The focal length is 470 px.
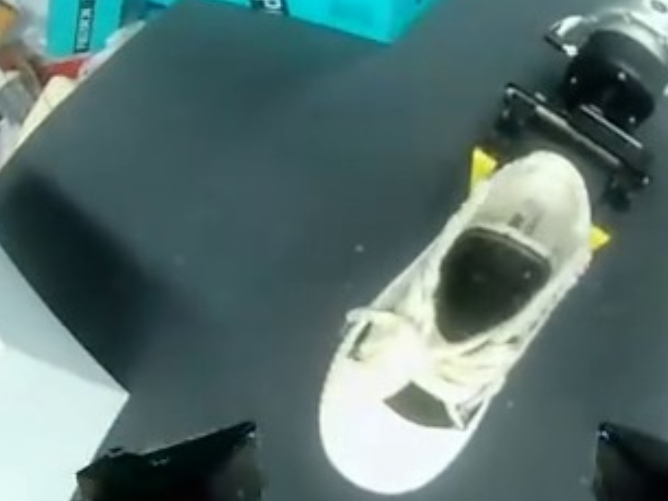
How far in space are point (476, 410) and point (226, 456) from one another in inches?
7.31

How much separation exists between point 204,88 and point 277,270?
0.22m

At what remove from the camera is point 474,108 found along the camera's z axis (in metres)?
0.40

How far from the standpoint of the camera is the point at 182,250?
13.96 inches

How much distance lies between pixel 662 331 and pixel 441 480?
0.21 m

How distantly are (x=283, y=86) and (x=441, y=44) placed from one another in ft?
0.56

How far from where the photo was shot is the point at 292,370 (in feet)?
1.01

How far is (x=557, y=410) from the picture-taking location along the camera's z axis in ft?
0.91

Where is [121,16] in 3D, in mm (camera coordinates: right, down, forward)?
(-786, -811, 1362)

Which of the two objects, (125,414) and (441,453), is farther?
(125,414)

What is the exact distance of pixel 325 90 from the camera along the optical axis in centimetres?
41.9

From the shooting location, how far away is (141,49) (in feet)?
1.56

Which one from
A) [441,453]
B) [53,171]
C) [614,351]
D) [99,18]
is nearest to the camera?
[441,453]

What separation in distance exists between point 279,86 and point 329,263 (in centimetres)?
19.4

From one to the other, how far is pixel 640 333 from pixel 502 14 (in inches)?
15.32

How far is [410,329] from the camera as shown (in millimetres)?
232

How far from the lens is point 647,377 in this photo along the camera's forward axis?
0.919ft

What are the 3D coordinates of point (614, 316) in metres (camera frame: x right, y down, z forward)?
(0.211, 0.050, 0.304)

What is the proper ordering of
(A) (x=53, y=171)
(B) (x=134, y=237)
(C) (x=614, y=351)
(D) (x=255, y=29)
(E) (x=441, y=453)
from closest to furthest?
(E) (x=441, y=453), (C) (x=614, y=351), (B) (x=134, y=237), (A) (x=53, y=171), (D) (x=255, y=29)

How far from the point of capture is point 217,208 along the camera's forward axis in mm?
369

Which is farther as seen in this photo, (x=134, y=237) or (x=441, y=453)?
(x=134, y=237)

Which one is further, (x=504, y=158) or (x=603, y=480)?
(x=504, y=158)

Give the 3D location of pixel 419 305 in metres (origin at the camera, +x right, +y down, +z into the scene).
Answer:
(0.044, 0.029, 0.237)
